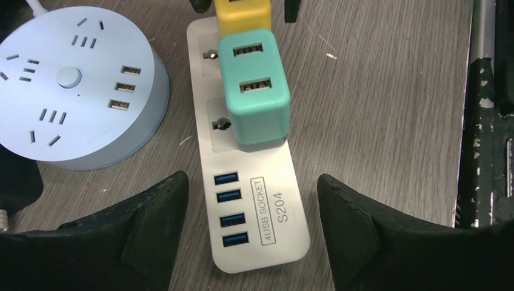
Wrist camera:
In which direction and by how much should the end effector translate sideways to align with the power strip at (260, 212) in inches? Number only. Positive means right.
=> +0.2
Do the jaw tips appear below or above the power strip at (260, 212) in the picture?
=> above
